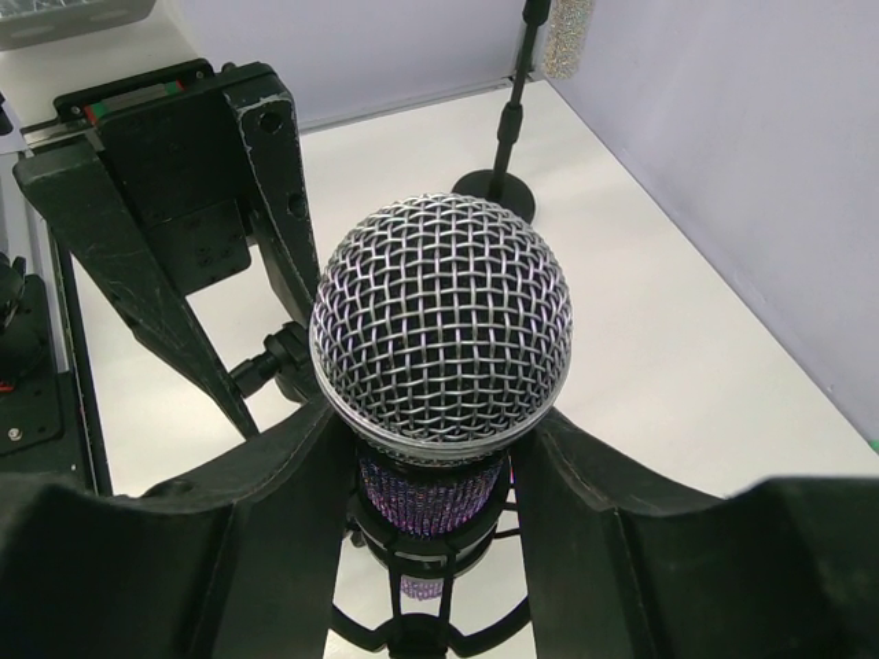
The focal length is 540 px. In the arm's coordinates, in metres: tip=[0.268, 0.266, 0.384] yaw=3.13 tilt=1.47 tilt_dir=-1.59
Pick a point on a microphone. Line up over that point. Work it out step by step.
Microphone: pixel (444, 319)
Where the gripper would land: (431, 393)
Error right in the picture ~ -0.002 m
Error up in the picture ~ -0.014 m, after correcting for the viewing angle (in raw pixels, the point is above the landing spot)
Picture right, in the arm's axes = (cos(yaw), sin(yaw)) = (cos(3.13), sin(3.13)) = (-1.000, 0.012)
Picture up, in the arm's axes = (-sin(yaw), cos(yaw)) = (-0.012, -1.000)
Move = error right * picture right + error up * picture up = -0.002 * (-1.000, 0.012) + (-0.014) * (-0.012, -1.000) = (0.002, 0.014) m
New position = tip + move = (0.268, 0.266) + (0.002, 0.014) = (0.270, 0.280) m
Length of the move = sqrt(0.002**2 + 0.014**2) = 0.014 m
Lined up already (within 0.02 m)? 0.014 < 0.02, so yes
